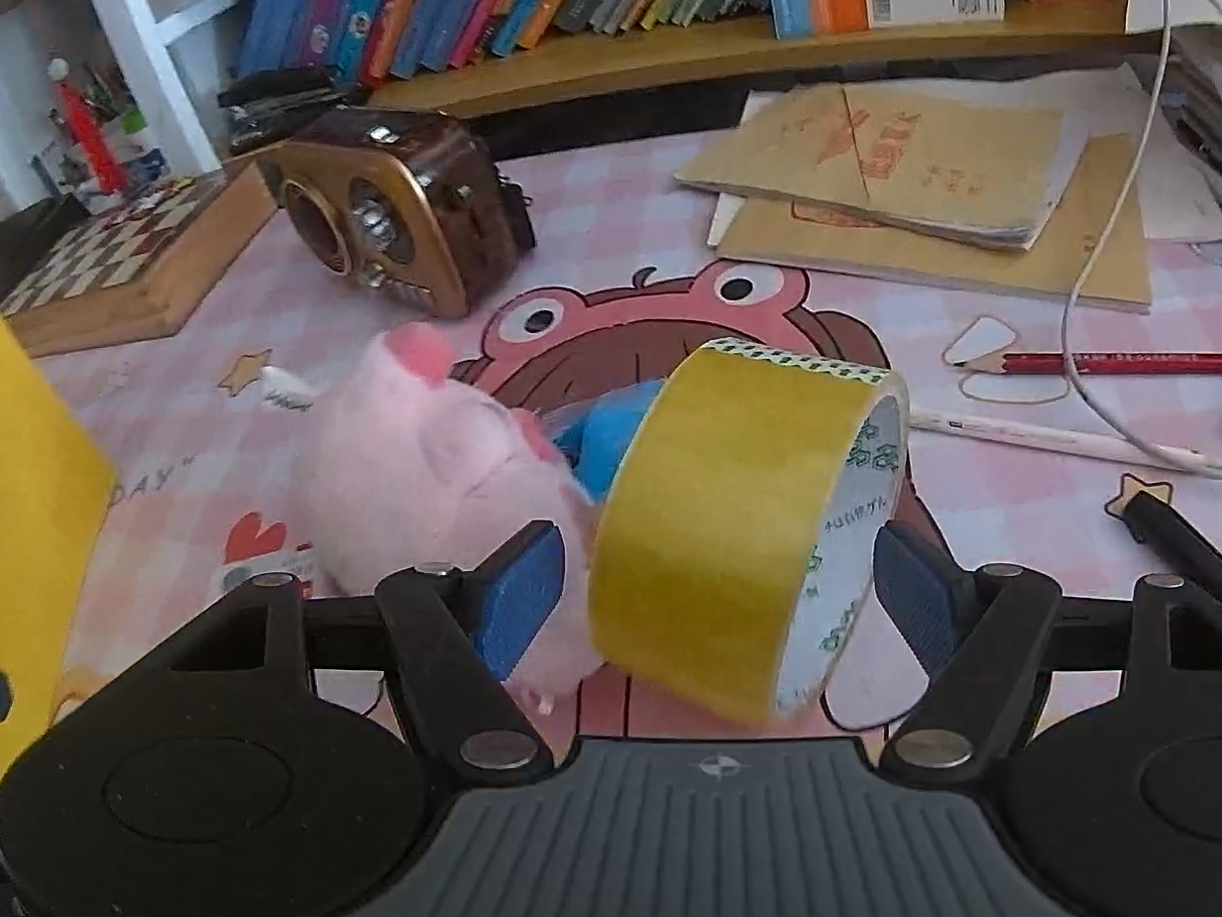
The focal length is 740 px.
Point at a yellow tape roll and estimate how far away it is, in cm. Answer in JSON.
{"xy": [755, 485], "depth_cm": 13.8}
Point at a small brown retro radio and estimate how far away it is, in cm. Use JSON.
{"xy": [403, 202], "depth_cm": 28.0}
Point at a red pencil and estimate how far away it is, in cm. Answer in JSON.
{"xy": [998, 364], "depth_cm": 25.2}
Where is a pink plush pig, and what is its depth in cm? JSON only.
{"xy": [414, 467], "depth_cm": 17.3}
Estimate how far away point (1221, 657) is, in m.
0.064
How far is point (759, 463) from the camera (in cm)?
14.0
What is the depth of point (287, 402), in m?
0.193
